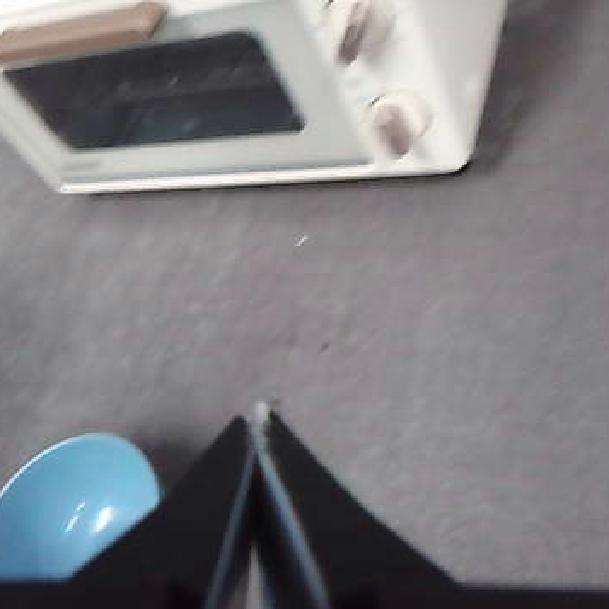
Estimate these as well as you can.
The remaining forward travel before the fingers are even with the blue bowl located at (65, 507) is 276 millimetres.
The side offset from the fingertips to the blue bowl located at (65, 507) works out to 120 millimetres to the left.
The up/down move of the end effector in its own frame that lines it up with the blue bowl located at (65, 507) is 226 millimetres down.
